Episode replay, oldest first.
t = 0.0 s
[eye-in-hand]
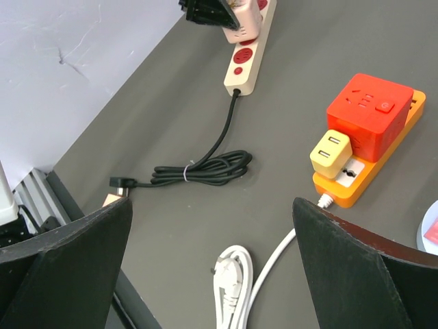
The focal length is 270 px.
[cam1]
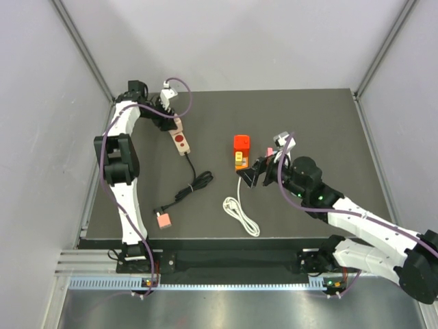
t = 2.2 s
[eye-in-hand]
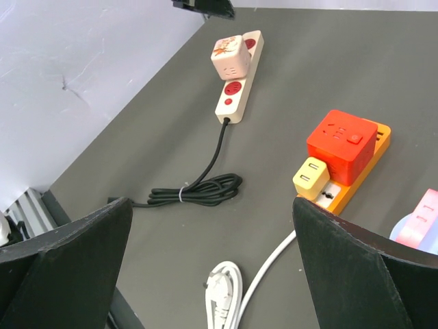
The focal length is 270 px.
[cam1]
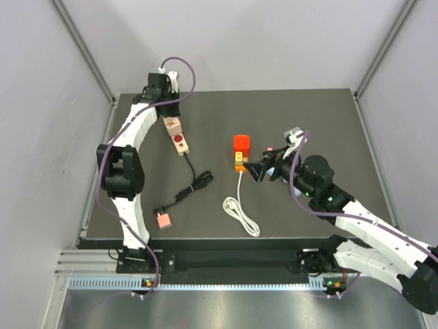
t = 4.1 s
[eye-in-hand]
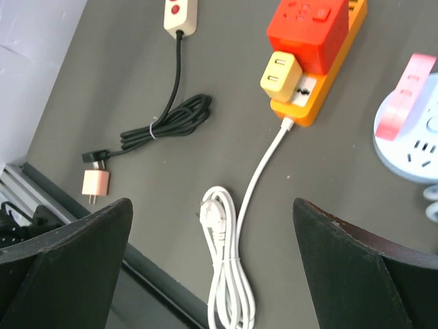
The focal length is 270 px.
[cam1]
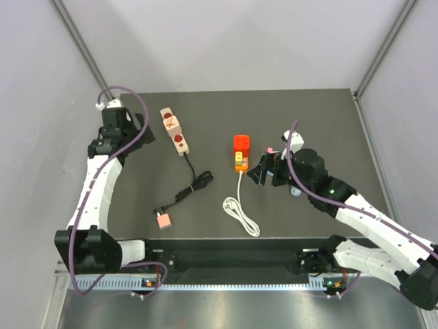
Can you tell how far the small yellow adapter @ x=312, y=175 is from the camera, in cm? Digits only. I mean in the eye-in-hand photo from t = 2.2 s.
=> 31.5
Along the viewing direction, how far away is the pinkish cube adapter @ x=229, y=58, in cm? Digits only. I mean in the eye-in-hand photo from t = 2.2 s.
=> 49.3
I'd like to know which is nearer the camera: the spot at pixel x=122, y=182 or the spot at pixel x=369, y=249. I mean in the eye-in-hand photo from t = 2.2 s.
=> spot at pixel x=369, y=249
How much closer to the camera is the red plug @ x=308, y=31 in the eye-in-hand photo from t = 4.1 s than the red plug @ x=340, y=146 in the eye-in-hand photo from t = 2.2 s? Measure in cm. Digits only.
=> 5.4
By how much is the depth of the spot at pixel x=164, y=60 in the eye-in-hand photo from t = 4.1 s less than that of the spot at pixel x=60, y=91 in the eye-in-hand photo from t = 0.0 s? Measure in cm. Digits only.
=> 19.1
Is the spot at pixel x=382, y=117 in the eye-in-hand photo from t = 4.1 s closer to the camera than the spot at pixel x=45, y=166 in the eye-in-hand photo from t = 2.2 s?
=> Yes
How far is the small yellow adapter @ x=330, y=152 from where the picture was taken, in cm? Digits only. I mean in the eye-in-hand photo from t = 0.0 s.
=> 27.4
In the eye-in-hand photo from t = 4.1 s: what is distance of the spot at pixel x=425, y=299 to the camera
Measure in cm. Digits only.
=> 5.6
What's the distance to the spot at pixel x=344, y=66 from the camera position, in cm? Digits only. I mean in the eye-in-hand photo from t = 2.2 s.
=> 48.3
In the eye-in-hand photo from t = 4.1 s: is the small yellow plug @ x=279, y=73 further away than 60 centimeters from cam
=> No
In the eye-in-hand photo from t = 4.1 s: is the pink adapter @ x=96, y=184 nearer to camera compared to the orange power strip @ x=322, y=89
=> No
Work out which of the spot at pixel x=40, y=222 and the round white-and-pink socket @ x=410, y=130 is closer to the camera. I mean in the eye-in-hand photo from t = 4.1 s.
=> round white-and-pink socket @ x=410, y=130
